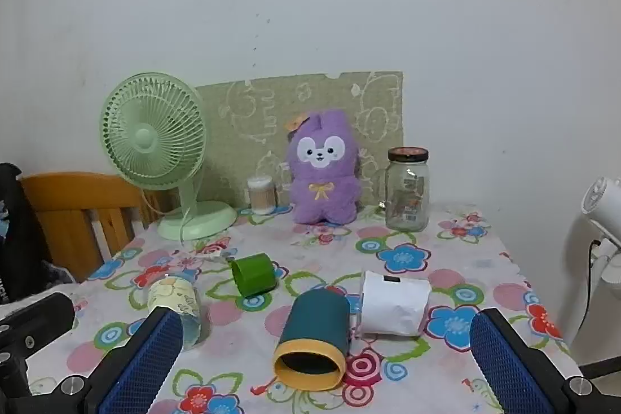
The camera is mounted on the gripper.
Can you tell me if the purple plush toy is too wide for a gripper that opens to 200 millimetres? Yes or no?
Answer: No.
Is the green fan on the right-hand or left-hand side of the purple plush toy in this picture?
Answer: Left.
